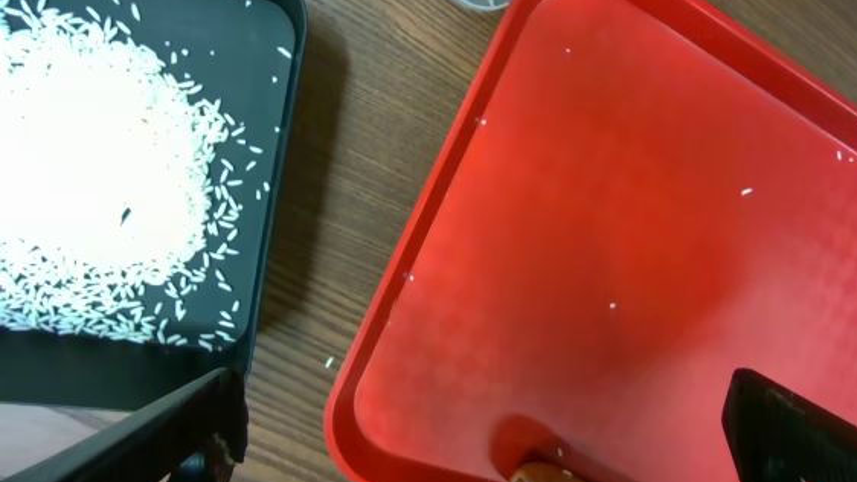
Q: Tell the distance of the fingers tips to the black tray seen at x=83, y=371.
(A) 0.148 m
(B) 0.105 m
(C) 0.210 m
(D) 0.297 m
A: (C) 0.210 m
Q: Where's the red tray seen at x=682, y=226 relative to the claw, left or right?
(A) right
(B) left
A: (A) right
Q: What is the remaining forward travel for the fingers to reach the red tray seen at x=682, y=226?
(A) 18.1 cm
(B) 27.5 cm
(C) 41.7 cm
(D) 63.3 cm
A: (A) 18.1 cm
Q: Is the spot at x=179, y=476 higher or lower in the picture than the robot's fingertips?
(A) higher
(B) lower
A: (B) lower
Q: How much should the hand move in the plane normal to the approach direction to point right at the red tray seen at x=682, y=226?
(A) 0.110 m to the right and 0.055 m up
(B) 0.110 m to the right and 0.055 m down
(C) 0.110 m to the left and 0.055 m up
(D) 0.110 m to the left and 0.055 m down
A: (B) 0.110 m to the right and 0.055 m down
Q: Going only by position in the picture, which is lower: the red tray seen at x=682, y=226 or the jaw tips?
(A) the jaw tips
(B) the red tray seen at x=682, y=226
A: (A) the jaw tips
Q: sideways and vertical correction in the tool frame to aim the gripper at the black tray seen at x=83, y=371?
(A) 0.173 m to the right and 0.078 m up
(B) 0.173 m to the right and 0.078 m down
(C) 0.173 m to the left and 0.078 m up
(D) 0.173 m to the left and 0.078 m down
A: (D) 0.173 m to the left and 0.078 m down
